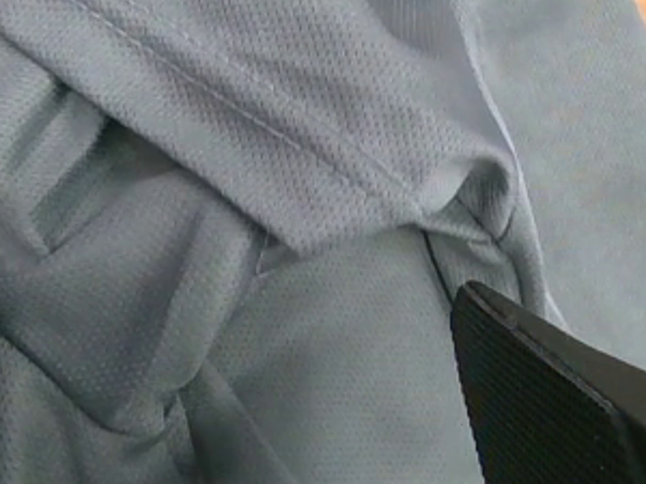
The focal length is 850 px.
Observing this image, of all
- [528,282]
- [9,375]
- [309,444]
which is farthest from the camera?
[528,282]

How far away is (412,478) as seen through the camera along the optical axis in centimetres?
18.5

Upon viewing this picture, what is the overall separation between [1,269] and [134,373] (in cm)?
3.1

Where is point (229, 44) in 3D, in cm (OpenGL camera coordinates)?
(-1.8, 3.8, -16.1)

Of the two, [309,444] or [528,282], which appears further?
[528,282]

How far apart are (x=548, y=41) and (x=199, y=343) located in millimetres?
119

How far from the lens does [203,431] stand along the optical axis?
16.7 cm

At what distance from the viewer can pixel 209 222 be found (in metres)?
0.16

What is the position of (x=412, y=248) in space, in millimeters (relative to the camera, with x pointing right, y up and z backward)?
(19, -1, -190)

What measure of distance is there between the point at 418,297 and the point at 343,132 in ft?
0.15

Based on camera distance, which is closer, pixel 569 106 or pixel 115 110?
pixel 115 110

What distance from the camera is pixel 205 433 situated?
167mm

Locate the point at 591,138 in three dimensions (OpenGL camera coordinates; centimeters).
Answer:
(6.7, 2.6, -21.8)

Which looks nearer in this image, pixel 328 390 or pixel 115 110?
pixel 115 110

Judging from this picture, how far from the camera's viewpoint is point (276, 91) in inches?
6.36

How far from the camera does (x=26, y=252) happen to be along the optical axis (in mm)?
152

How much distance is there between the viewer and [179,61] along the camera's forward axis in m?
0.16

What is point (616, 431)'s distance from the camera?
0.09 m

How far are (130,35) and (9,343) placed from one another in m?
0.06

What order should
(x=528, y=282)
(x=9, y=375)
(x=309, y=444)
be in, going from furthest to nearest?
(x=528, y=282), (x=309, y=444), (x=9, y=375)

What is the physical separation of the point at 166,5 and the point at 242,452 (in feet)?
0.29

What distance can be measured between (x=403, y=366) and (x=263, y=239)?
44 millimetres

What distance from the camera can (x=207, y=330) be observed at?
162 mm
